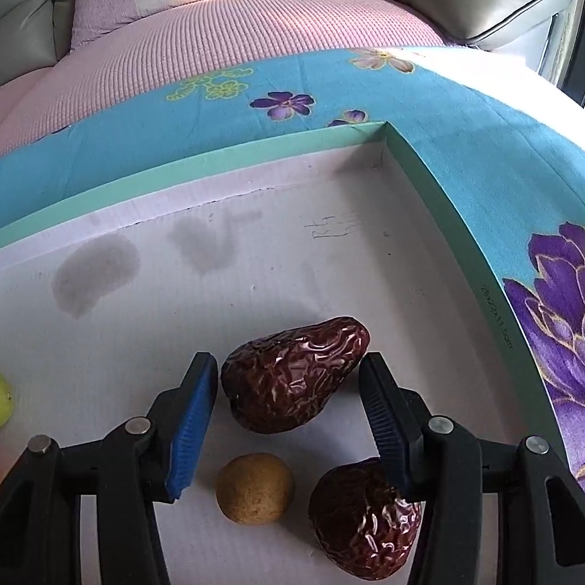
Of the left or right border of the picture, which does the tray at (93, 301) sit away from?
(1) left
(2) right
2
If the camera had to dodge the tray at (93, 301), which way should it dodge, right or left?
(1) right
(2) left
1
